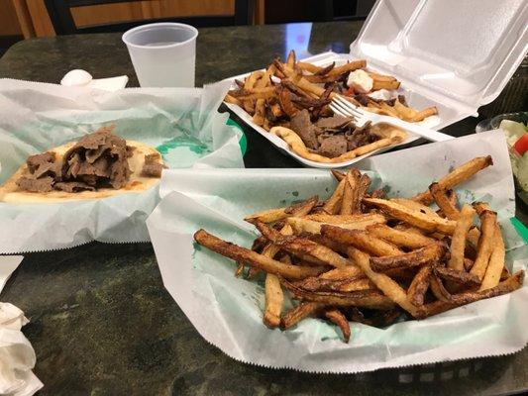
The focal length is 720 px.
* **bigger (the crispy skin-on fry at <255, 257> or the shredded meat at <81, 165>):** The shredded meat.
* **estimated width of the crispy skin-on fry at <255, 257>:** 1.0 centimetres.
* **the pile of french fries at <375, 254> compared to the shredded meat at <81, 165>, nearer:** The pile of french fries.
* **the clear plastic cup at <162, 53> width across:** 8.1 centimetres.
